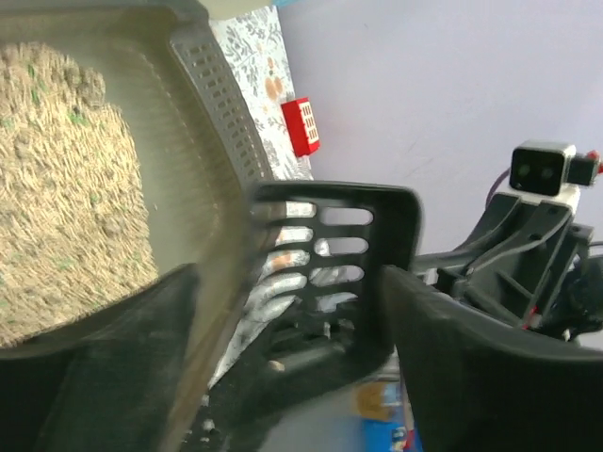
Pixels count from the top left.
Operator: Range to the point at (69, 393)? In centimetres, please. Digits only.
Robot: 6.3
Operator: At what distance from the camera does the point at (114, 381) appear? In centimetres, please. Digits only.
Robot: 7.9
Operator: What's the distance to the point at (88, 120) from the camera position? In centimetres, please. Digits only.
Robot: 29.3
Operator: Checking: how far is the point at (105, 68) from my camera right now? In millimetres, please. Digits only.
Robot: 316
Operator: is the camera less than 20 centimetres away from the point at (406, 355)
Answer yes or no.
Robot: Yes
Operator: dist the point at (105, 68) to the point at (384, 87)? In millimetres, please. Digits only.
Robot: 538
